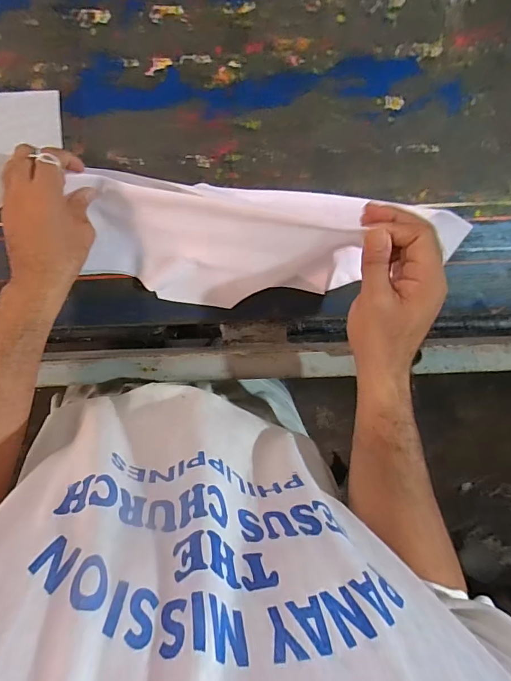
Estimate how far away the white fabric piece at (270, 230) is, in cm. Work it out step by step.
Opposite edges: (65, 187), (470, 233)
True size ≈ 42.8 cm
Size in pixels = √((470 − 65)² + (233 − 187)²) = 408 px
Focal length ≈ 430 px
Depth = focal length × true size ÷ size in pixels = 430 × 42.8 ÷ 408 = 45.1 cm
